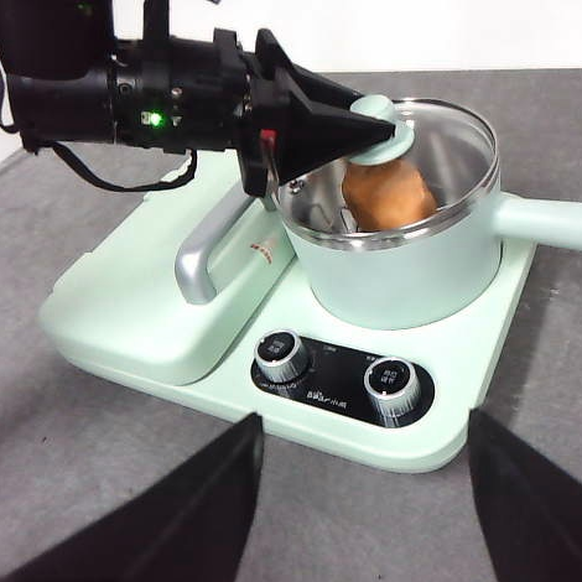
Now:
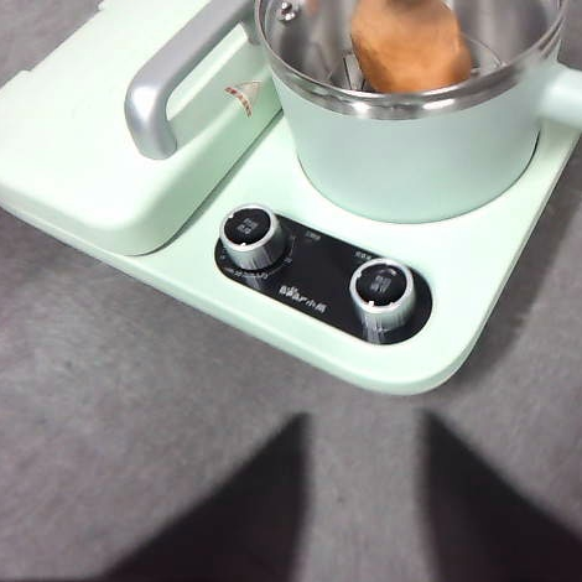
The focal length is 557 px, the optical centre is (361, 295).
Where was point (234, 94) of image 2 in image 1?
[257, 249]
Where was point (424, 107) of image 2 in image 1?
[404, 237]
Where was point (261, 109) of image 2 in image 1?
[279, 257]
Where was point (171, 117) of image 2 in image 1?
[210, 271]
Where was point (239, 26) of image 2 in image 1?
[258, 200]
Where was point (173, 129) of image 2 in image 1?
[212, 280]
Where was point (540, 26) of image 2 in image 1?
[482, 169]
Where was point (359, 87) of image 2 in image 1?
[354, 230]
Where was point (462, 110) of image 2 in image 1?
[433, 236]
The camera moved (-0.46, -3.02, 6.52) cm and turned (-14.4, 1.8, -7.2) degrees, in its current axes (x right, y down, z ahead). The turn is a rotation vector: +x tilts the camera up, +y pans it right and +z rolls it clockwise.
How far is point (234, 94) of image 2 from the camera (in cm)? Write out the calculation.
Same point in image 1: (257, 249)
Lens distortion: small
With the camera's turn undone = (257, 249) rotated by (14.4, -1.8, 7.2) degrees = (248, 86)
Shift in x = 248 − 234 = 14 px
Pixels from centre = 248 − 361 = -113 px
Depth = (focal length × move right − pixels from centre × move ahead) / shift = (557 × (-0.46) − (-113) × 6.52) / 14 = (-256.22 − (-736.76)) / 14 = 480.54 / 14 = 34.3 cm
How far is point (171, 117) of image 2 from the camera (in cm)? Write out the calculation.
Same point in image 1: (210, 271)
Lens distortion: small
With the camera's turn undone = (210, 271) rotated by (14.4, -1.8, 7.2) degrees = (197, 104)
Shift in x = 197 − 171 = 26 px
Pixels from centre = 197 − 361 = -164 px
Depth = (focal length × move right − pixels from centre × move ahead) / shift = (557 × (-0.46) − (-164) × 6.52) / 26 = (-256.22 − (-1069.28)) / 26 = 813.06 / 26 = 31.3 cm
